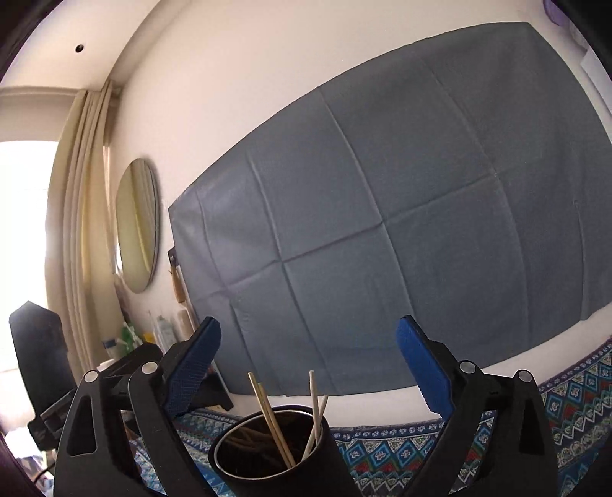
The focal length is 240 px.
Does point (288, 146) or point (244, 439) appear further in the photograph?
point (288, 146)

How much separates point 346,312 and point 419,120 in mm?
362

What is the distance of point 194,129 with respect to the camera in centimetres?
58.6

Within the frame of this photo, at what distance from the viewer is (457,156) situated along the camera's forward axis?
0.958ft

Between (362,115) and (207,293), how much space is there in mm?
566

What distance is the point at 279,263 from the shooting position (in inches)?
18.45

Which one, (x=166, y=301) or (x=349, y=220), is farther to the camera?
(x=166, y=301)

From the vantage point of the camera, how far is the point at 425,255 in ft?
1.101

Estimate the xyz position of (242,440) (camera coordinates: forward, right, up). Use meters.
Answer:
(0.170, -0.062, -0.182)

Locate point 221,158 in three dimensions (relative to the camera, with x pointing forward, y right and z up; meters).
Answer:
(0.531, -0.214, 0.244)

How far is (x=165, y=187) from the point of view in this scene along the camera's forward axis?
0.680m

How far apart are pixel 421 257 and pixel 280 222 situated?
27.0cm

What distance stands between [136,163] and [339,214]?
93.2 centimetres

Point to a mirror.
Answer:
[138, 226]

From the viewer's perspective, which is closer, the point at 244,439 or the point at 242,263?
the point at 244,439

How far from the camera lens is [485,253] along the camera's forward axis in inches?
11.28

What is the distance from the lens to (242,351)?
0.559 m

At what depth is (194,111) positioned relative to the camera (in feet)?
1.916
